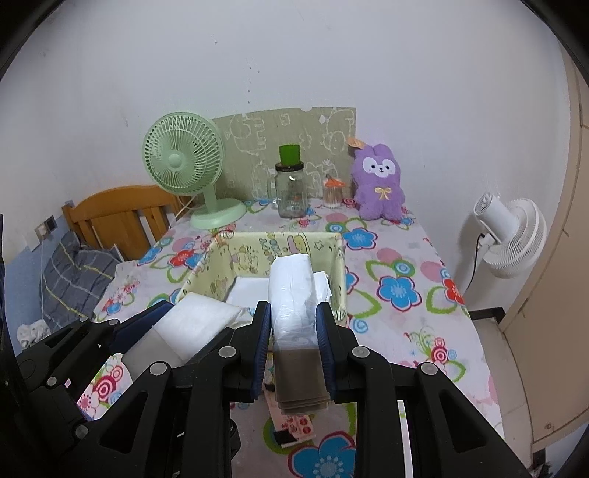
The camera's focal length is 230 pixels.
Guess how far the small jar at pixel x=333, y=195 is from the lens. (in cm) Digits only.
60.6

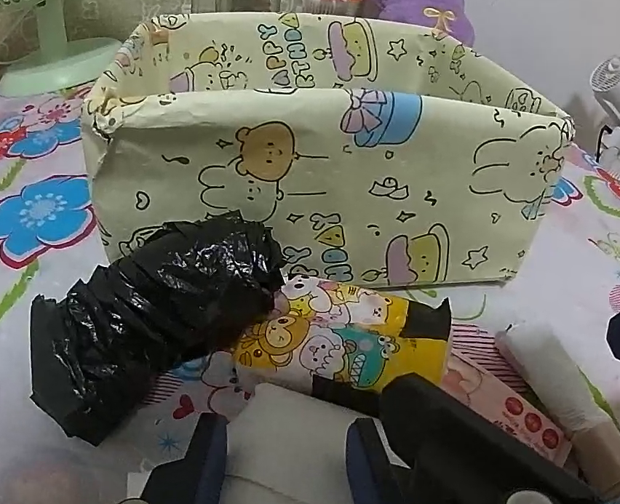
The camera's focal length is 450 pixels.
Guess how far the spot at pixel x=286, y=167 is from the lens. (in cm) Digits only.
15.4

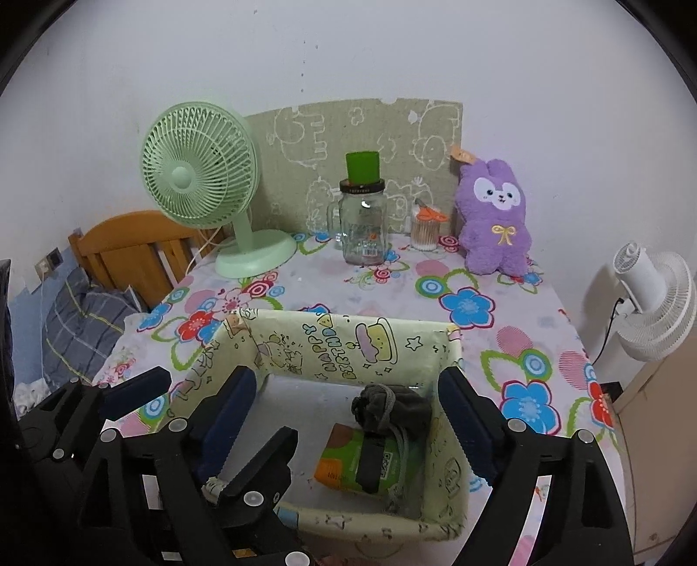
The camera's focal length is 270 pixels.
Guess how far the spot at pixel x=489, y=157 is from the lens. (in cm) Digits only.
41.7

